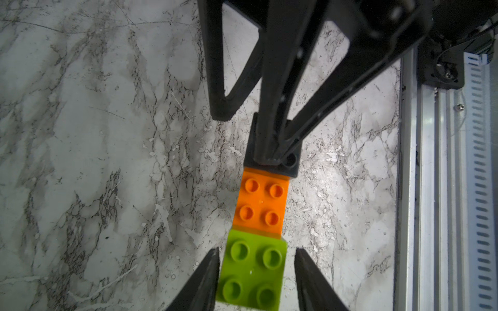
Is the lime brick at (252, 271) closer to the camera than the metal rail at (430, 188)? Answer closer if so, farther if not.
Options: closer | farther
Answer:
closer
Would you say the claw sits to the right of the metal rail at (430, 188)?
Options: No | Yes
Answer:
No
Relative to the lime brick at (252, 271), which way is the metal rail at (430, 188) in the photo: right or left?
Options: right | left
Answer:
right
